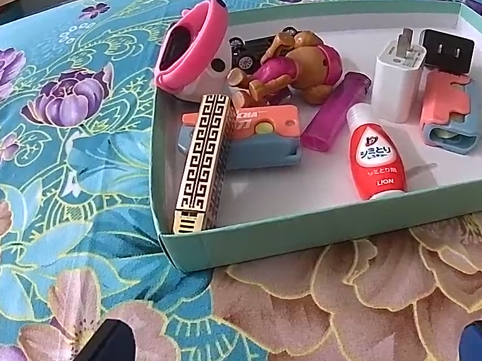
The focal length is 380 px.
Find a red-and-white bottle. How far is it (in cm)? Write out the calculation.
Location: (376, 154)
Edge pixels: (349, 155), (395, 145)
Size in the image = √((395 - 349)² + (155 - 145)²) = 47 px
Actual size ≈ 2.6 cm
Distance = focal length · actual size / size in the image = 380 · 2.6 / 47 = 21.0 cm
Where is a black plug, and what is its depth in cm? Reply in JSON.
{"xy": [448, 50], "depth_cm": 24.0}
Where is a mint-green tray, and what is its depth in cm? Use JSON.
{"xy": [359, 231], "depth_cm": 18.6}
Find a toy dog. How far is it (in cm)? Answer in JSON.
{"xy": [297, 68], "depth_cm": 23.1}
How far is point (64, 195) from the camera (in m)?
0.209
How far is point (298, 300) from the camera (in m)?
0.171
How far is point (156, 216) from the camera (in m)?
0.165
